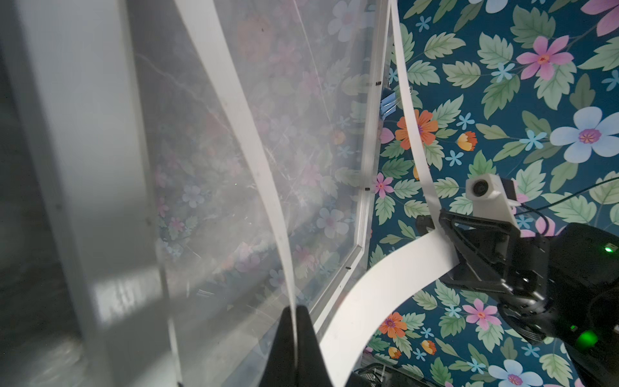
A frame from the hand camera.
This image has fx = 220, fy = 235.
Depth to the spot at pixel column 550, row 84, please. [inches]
15.2 inches from the camera.
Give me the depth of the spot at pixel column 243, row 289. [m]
It's roughly 0.152 metres from the lens.
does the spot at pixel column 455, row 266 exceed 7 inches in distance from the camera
yep
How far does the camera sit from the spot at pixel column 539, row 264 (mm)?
Maybe 210 millimetres.
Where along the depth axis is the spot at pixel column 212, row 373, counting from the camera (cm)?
13.5 centimetres.
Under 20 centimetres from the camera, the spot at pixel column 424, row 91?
nope
